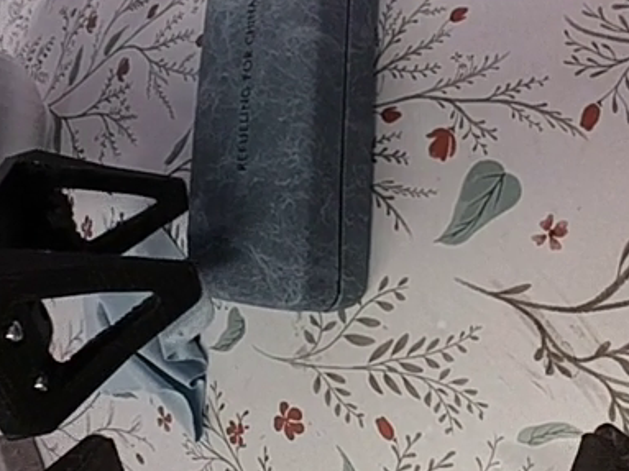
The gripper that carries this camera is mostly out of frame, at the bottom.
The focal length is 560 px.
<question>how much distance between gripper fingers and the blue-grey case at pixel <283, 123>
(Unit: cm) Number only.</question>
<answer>12.1</answer>
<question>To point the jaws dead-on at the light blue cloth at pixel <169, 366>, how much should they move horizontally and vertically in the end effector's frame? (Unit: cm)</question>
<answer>left by 8.5 / down by 10.3</answer>
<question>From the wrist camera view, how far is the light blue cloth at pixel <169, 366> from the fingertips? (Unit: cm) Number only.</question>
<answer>18.7</answer>
